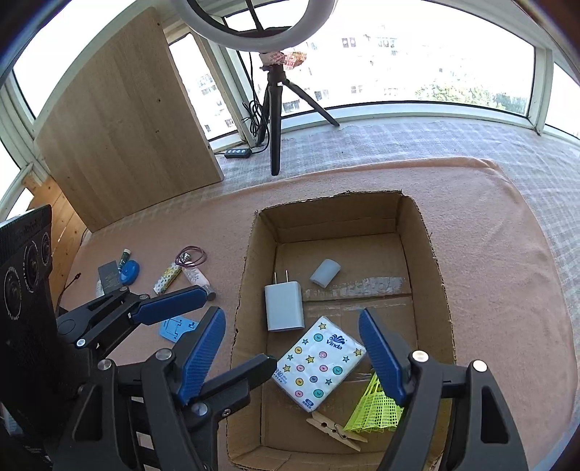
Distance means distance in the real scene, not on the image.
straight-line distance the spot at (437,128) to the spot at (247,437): 60.2 cm.
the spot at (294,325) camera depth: 20.4 cm.
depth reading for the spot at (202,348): 8.1 cm.
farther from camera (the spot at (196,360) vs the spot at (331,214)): The spot at (331,214).
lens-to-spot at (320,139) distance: 41.0 cm.
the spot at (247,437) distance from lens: 14.7 cm.
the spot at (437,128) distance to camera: 35.5 cm.
